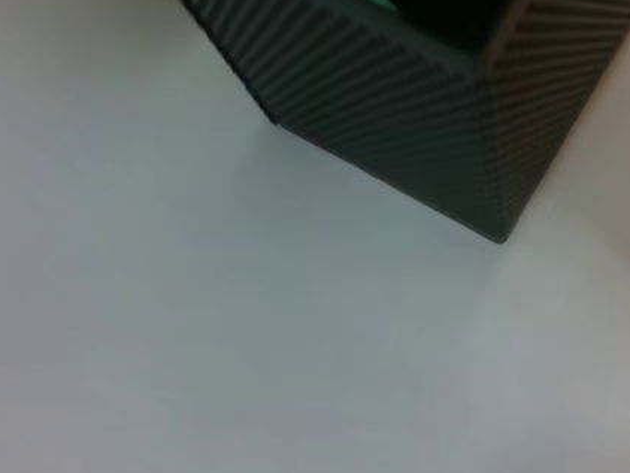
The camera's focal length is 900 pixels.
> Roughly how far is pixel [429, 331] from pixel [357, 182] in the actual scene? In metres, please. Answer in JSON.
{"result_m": 0.043}
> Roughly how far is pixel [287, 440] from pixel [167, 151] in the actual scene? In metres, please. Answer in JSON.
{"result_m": 0.085}
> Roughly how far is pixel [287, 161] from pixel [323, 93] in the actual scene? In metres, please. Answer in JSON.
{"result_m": 0.057}
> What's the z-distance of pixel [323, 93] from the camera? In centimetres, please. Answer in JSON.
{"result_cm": 18.4}
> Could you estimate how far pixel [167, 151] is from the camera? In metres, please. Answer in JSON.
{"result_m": 0.249}
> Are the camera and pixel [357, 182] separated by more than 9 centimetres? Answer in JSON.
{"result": true}
